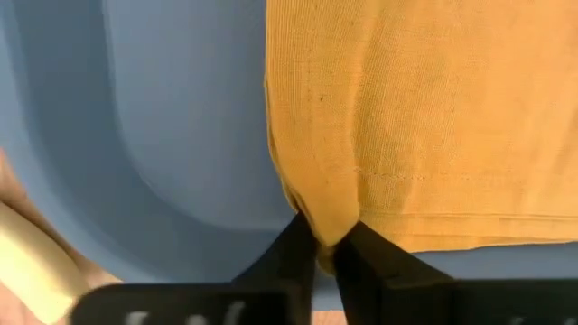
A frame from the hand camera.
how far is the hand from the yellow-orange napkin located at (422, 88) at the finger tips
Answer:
About 6.0 cm from the yellow-orange napkin.
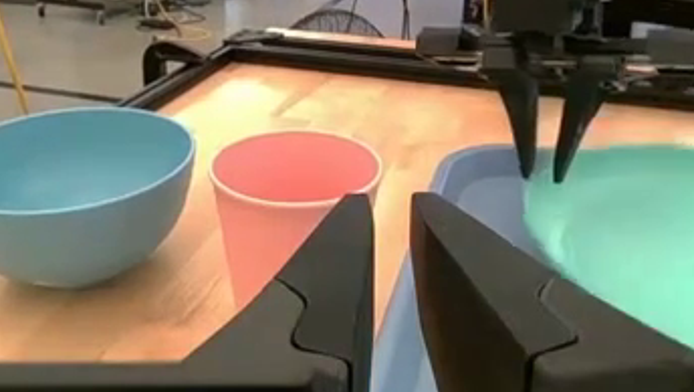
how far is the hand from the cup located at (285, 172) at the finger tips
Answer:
About 23.6 cm from the cup located at (285, 172).
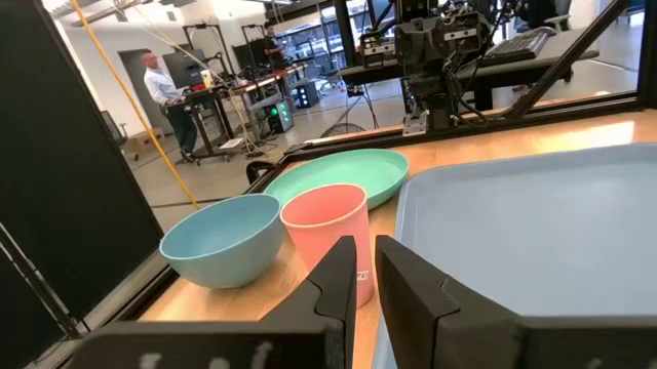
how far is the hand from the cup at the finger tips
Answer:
About 16.5 cm from the cup.
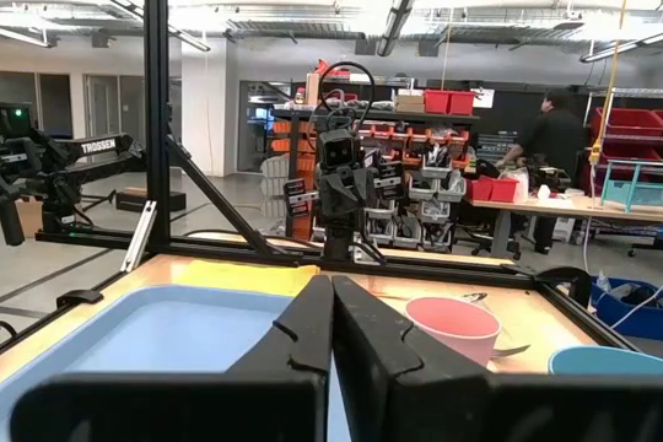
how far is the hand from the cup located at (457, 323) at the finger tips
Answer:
About 31.4 cm from the cup located at (457, 323).
